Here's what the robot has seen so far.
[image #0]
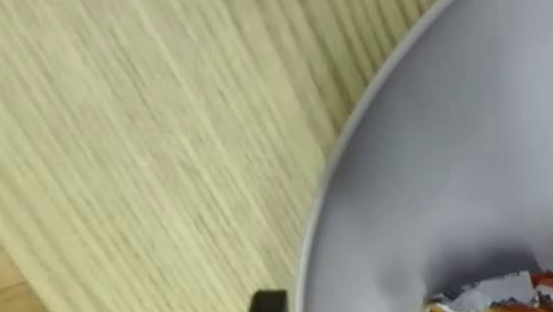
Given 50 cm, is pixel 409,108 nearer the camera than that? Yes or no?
yes

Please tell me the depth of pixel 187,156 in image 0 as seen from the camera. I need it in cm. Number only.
21.4

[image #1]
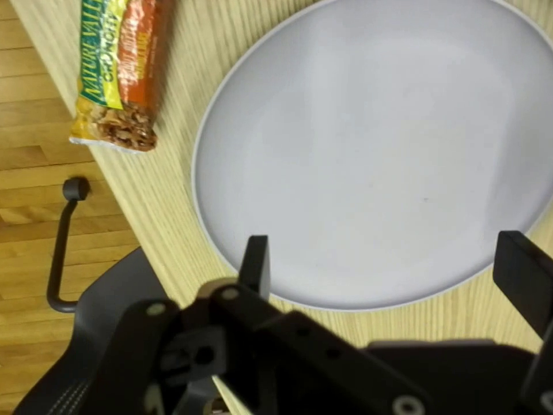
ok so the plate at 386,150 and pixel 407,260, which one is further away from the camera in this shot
pixel 407,260

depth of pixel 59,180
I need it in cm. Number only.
119.6

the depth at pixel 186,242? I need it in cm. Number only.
33.5

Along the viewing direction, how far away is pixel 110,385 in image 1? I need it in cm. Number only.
8.7

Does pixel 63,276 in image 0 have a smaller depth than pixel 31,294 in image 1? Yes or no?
yes

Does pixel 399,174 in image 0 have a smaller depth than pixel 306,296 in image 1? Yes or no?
yes

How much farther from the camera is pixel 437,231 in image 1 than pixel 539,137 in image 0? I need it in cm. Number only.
13.3

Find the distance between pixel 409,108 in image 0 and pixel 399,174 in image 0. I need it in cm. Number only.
1.8

